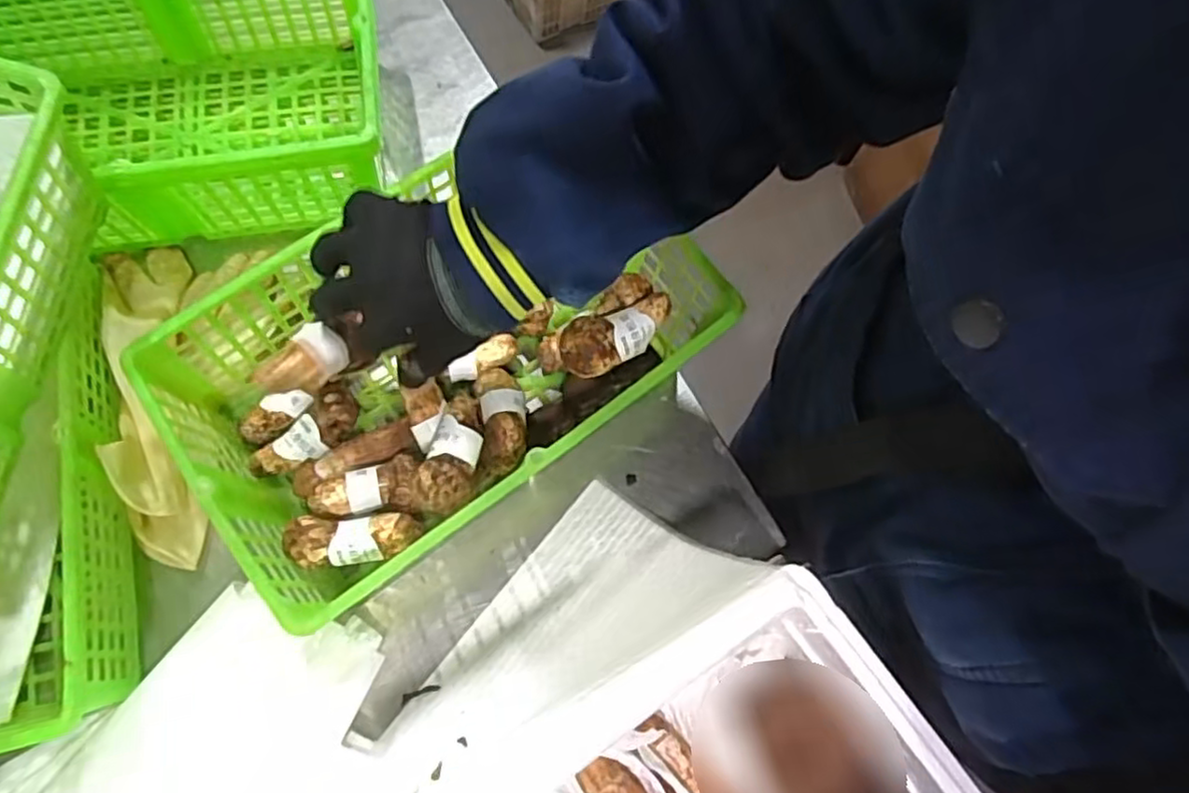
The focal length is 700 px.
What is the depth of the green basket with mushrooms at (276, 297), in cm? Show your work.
Edges: (236, 563), (691, 239)
True size ≈ 39.3 cm
Apparent size = √((691 − 236)² + (563 − 239)²) = 559 px
Distance = focal length × true size ÷ apparent size = 700 × 39.3 ÷ 559 = 49.2 cm
